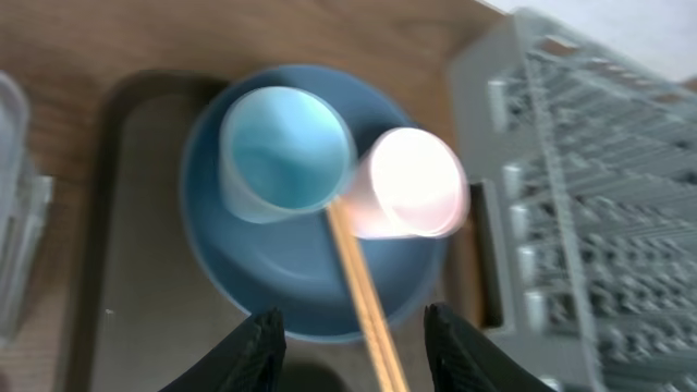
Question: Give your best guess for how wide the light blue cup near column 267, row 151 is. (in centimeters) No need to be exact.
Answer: About 8cm.

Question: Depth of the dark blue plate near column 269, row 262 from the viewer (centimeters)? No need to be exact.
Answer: I'd say 27cm.

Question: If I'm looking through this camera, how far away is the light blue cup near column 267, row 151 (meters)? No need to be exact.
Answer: Roughly 0.28m from the viewpoint.

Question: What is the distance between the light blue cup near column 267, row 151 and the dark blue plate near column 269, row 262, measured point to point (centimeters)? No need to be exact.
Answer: Around 9cm, point to point.

